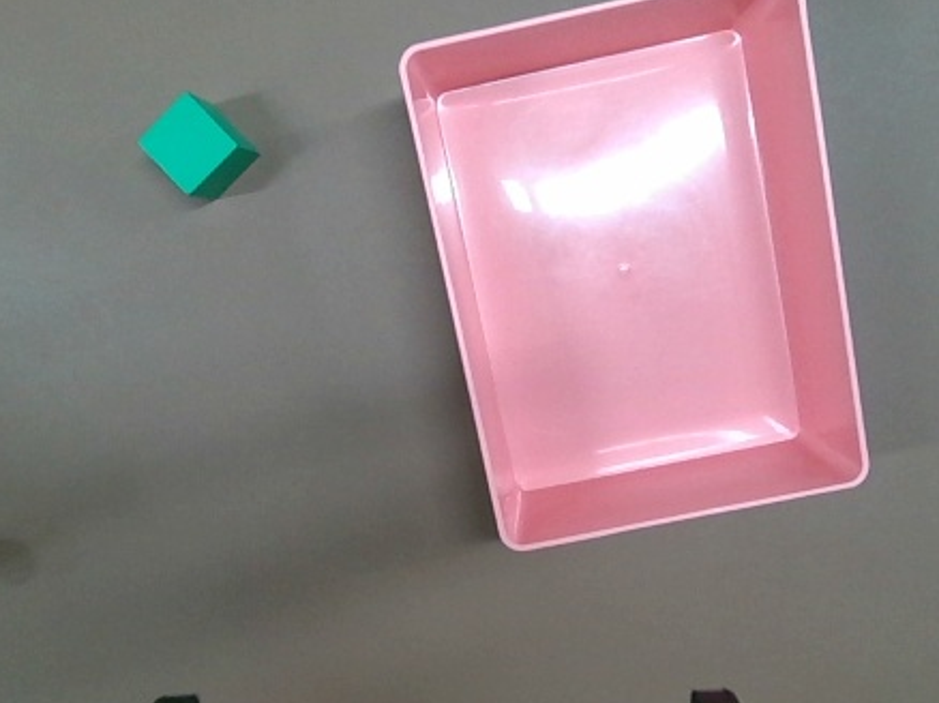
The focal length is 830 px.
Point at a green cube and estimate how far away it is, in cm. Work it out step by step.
Position in the image: (194, 142)
Edge pixels: (169, 178), (225, 119)
Size in pixels = √((225 − 169)² + (178 − 119)²) = 81 px
Real size ≈ 5.5 cm
Depth = focal length × real size ÷ size in pixels = 830 × 5.5 ÷ 81 = 56.4 cm
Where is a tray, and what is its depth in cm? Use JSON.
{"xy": [622, 153], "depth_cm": 59.4}
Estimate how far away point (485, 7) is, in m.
0.580
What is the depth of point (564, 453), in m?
0.636
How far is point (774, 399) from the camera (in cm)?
62.4
